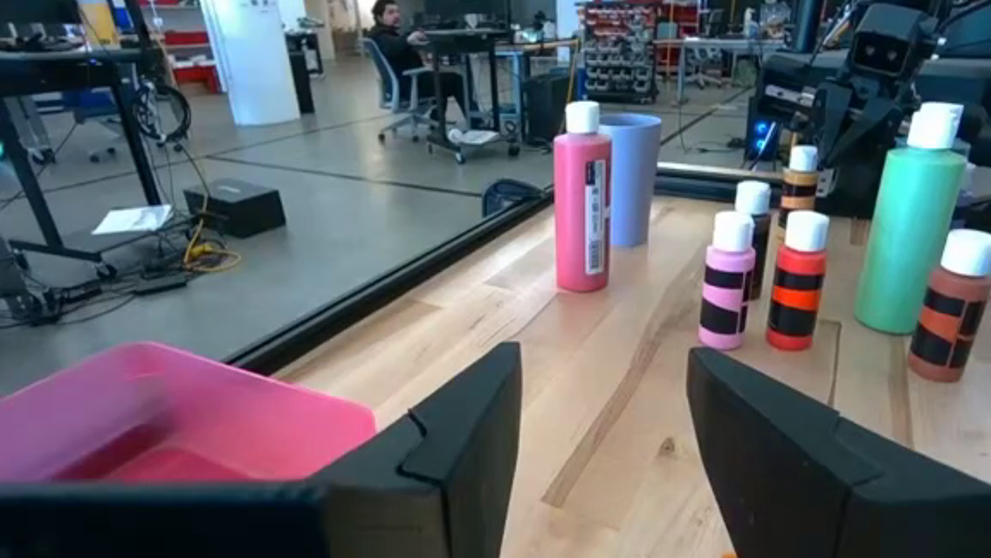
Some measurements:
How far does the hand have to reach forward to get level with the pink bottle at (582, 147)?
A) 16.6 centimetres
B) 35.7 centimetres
B
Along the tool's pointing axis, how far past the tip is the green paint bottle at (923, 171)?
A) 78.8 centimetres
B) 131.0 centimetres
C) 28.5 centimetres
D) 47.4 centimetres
C
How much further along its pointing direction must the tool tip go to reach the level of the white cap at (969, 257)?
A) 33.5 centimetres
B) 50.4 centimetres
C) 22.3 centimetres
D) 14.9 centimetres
C
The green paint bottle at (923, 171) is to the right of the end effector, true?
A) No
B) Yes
B
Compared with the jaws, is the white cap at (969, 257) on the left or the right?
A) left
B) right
B
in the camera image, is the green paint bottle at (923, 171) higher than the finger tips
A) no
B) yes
B
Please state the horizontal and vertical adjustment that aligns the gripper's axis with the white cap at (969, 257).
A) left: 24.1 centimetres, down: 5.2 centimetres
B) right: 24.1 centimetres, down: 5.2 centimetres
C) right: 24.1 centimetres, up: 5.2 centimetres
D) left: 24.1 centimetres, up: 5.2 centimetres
B
